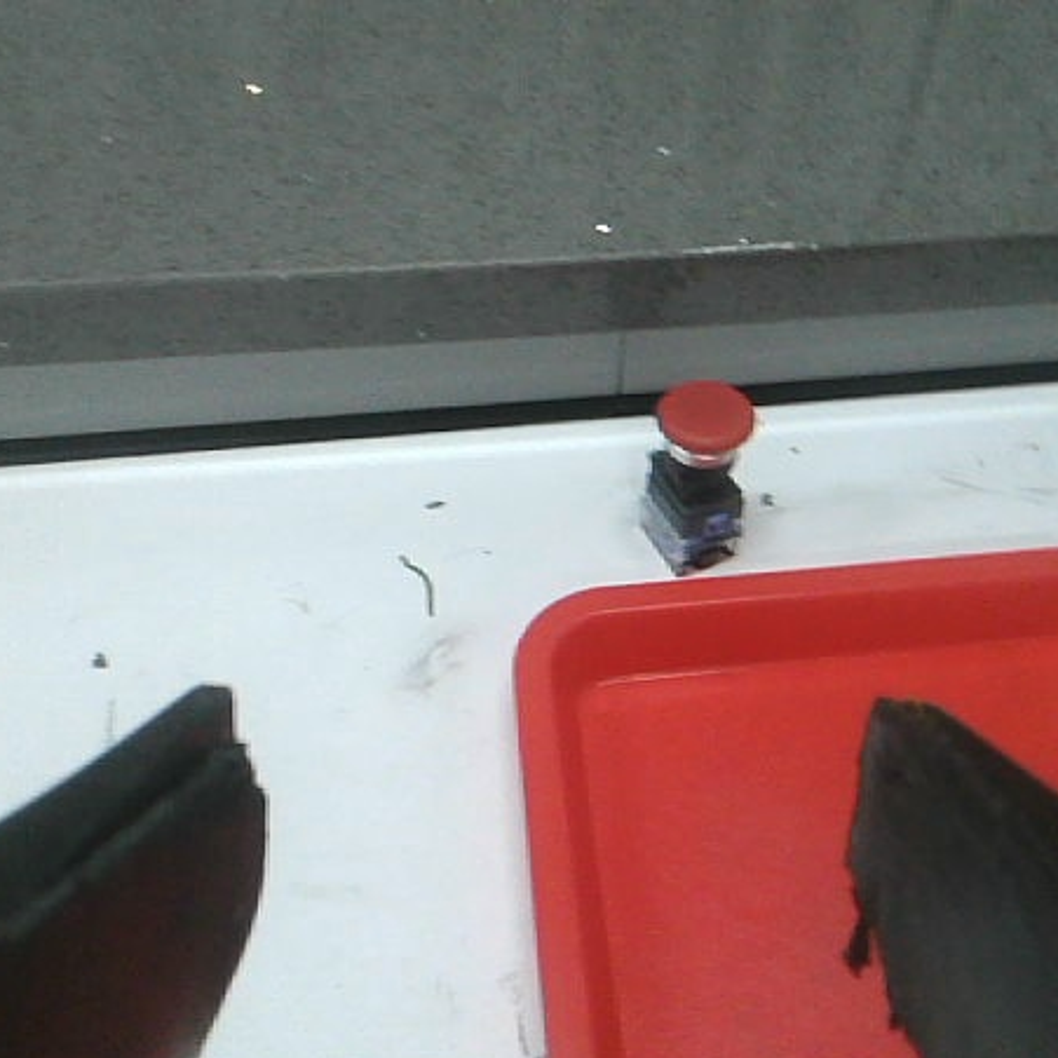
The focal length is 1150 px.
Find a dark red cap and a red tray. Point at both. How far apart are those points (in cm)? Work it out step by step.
Dark red cap: pixel (707, 416), depth ≈ 43.7 cm
Red tray: pixel (693, 709), depth ≈ 43.4 cm
Offset across the image ≈ 11.1 cm
Depth offset = 43.7 - 43.4 = 0.3 cm
Distance = sqrt(offset across the image^2 + depth offset^2) = sqrt(11.1^2 + 0.3^2) = 11.1 cm
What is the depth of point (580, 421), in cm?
54.7
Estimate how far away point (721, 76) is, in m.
0.580
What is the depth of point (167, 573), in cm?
48.1
